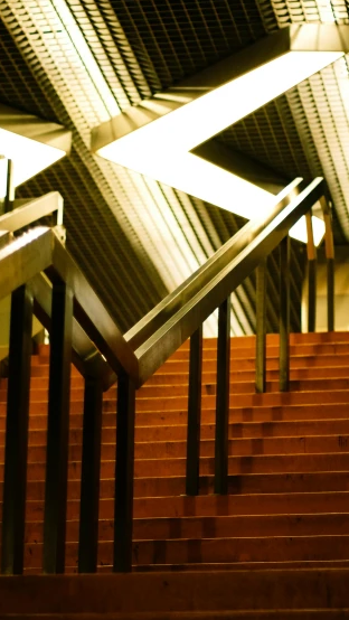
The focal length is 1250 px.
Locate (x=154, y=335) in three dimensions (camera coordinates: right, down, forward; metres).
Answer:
(-0.07, 0.09, 4.32)

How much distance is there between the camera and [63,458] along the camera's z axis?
3.22 meters

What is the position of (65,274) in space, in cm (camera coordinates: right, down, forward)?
(-29, -9, 332)

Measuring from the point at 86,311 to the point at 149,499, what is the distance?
129 centimetres

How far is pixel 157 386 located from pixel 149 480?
72.2 inches

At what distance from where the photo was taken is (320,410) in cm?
575

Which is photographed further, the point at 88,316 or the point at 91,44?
the point at 91,44

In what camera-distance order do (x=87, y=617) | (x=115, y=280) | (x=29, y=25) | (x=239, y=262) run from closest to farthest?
(x=87, y=617)
(x=239, y=262)
(x=29, y=25)
(x=115, y=280)

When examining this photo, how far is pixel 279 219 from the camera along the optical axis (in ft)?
21.6

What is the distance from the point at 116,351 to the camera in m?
3.73

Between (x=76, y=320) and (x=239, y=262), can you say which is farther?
(x=239, y=262)

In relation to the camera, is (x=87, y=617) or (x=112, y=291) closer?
(x=87, y=617)

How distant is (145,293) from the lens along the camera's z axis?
13442mm

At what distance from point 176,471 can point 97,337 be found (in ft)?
5.33

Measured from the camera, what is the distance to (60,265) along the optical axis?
3.29 meters

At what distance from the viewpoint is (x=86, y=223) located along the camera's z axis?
11838 millimetres

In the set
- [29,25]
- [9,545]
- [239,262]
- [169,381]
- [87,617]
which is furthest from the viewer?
[29,25]

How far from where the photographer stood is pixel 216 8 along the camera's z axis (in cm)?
839

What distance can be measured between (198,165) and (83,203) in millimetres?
1790

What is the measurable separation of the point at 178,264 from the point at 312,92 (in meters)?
3.39

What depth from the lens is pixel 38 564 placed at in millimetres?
4000

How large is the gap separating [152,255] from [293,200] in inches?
213

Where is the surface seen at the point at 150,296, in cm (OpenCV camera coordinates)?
(-26, -15, 1350)
